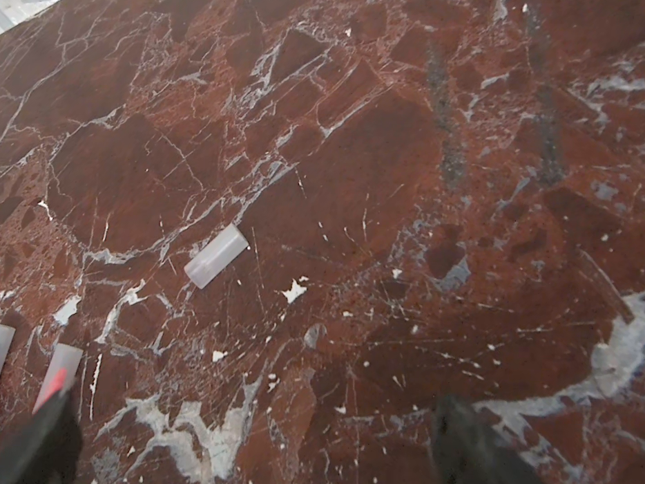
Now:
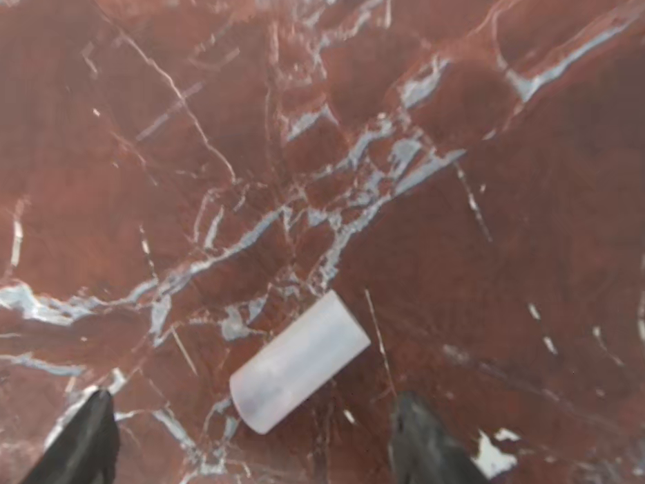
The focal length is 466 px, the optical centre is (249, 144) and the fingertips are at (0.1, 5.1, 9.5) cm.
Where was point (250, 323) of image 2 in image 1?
[201, 249]
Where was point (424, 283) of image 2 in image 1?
[277, 220]
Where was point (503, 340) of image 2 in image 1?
[306, 238]
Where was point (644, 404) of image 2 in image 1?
[361, 256]
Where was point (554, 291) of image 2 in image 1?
[329, 215]
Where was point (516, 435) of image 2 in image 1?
[307, 278]
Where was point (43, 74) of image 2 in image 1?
[125, 157]
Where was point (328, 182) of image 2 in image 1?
[241, 184]
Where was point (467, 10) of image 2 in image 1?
[306, 104]
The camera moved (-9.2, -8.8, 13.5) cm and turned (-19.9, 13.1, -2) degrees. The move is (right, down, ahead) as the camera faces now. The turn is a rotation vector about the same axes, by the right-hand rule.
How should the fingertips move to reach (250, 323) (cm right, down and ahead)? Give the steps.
In image 1: (201, 249)
Lens distortion: small
Corrected for the turn = (201, 249) rotated by (19.9, -13.1, 2) degrees = (89, 82)
Shift in y = 82 − 323 = -241 px
Pixels from centre = 82 − 144 = -62 px
Depth = (focal length × move down − pixels from centre × move ahead) / shift = (466 × (-8.8) − (-62) × 13.5) / (-241) = (-4100.8 − (-837)) / (-241) = -3263.8 / (-241) = 13.5 cm
Right of the camera ≈ 0.0 cm
Down from the camera ≈ 4.8 cm
Offset = (right, down, depth) − fingertips = (0.0, 4.8, 13.5) − (0.1, 5.1, 9.5) = (-0.1, -0.3, 4.0) cm
Between the fingers? no
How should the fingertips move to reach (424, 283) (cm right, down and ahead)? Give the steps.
In image 1: (277, 220)
Lens distortion: small
Corrected for the turn = (277, 220) rotated by (19.9, -13.1, 2) degrees = (169, 55)
Shift in x = 169 − 424 = -255 px
Pixels from centre = 169 − 249 = -80 px
Depth = (focal length × move right − pixels from centre × move ahead) / shift = (466 × (-9.2) − (-80) × 13.5) / (-255) = (-4287.2 − (-1080)) / (-255) = -3207.2 / (-255) = 12.6 cm
Right of the camera ≈ 4.7 cm
Down from the camera ≈ 3.5 cm
Offset = (right, down, depth) − fingertips = (4.7, 3.5, 12.6) − (0.1, 5.1, 9.5) = (4.6, -1.6, 3.1) cm
Between the fingers? no
